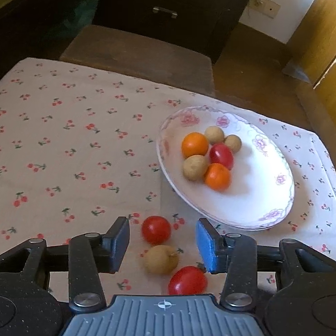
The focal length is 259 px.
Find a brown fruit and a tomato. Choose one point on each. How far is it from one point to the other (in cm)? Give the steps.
Brown fruit: pixel (160, 259), depth ≈ 20.6 cm
Tomato: pixel (156, 230), depth ≈ 22.6 cm
Offset across the image ≈ 2.2 cm
Depth offset = 22.6 - 20.6 = 2.0 cm
Straight-line distance = √(offset across the image² + depth offset²) = √(2.2² + 2.0²) = 3.0 cm
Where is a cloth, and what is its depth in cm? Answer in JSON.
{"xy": [34, 145], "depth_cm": 26.1}
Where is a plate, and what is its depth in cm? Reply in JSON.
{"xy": [275, 204], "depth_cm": 29.1}
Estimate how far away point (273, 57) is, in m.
1.29
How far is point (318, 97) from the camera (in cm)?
96.6
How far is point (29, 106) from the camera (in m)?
0.29
